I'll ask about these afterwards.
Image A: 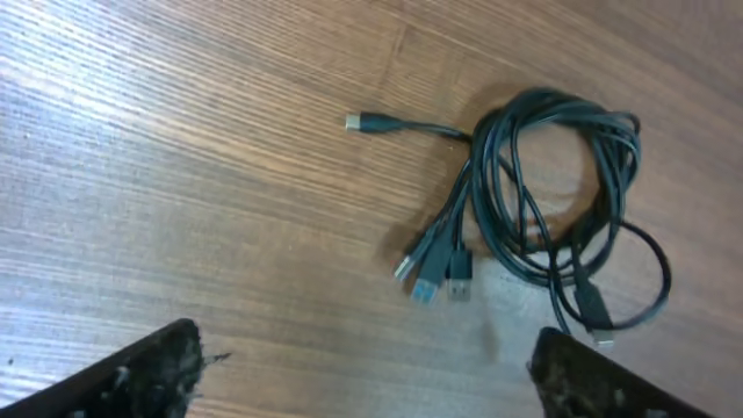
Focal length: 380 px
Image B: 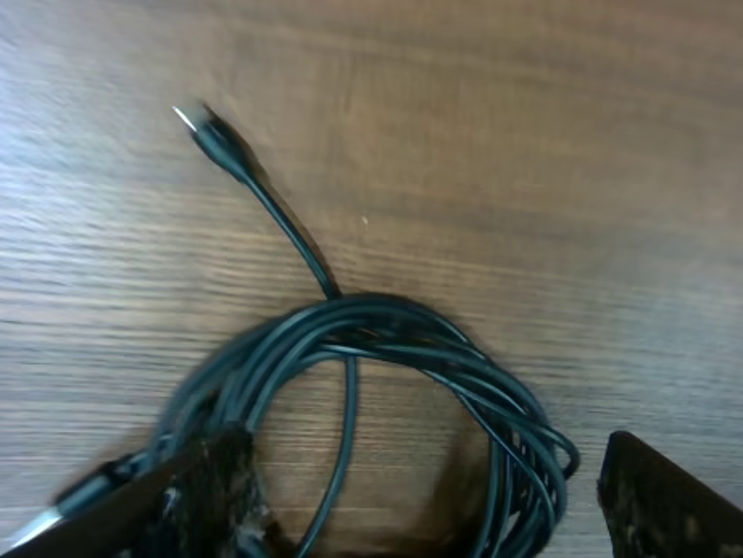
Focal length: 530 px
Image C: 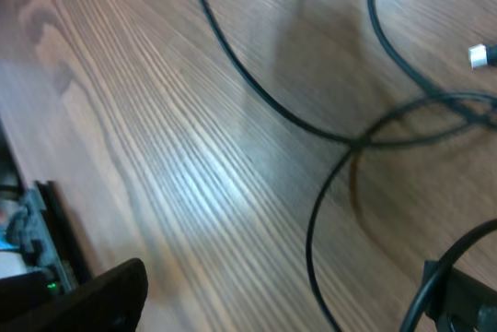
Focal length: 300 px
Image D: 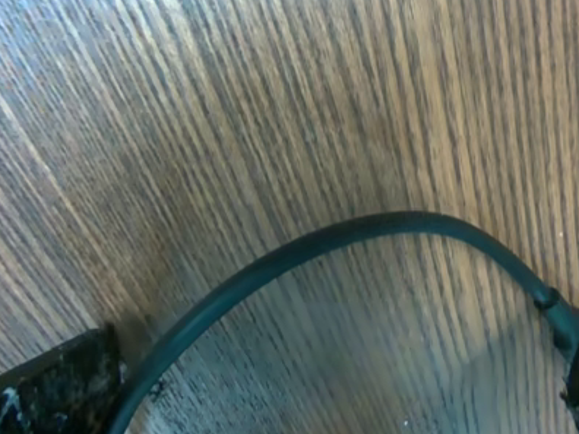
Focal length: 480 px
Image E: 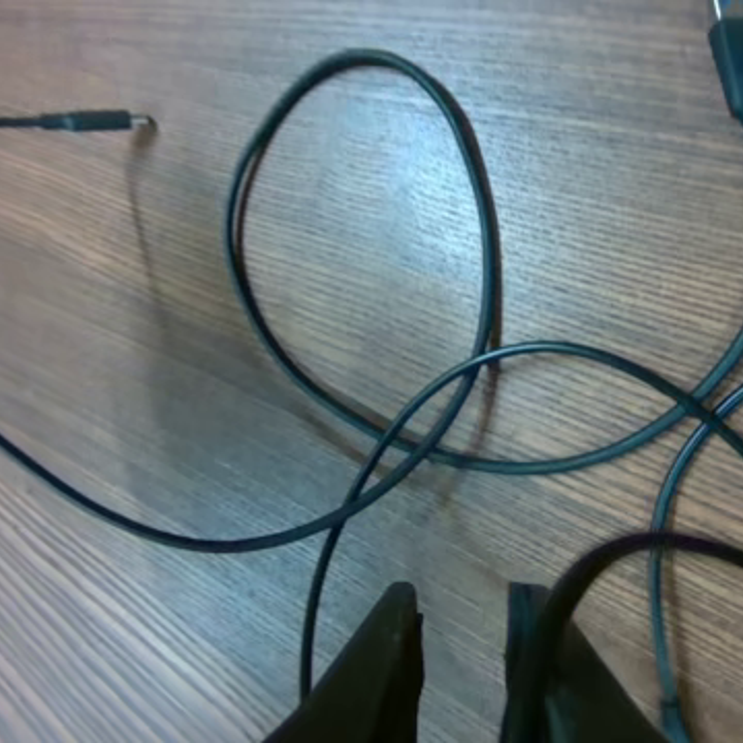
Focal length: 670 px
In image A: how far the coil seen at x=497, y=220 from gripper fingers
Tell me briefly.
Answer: Close to 134 mm.
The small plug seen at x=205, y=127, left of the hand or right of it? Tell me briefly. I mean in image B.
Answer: That's left.
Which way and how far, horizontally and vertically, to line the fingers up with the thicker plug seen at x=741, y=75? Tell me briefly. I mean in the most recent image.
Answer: 69 mm right and 69 mm up to line up with the thicker plug seen at x=741, y=75.
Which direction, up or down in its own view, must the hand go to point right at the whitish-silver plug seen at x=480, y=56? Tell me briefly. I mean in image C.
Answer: Up.
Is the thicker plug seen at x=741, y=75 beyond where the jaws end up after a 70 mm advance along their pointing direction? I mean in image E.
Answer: Yep
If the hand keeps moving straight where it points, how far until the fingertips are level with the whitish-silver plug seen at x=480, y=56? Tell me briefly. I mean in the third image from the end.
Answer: 95 mm ahead.
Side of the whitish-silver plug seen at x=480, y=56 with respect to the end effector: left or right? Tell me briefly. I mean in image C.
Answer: It's right for the whitish-silver plug seen at x=480, y=56.
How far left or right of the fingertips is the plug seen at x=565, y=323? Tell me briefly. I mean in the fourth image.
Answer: Close to 55 mm right.
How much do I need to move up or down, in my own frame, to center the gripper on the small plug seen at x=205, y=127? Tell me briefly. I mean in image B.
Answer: Move 41 mm up.
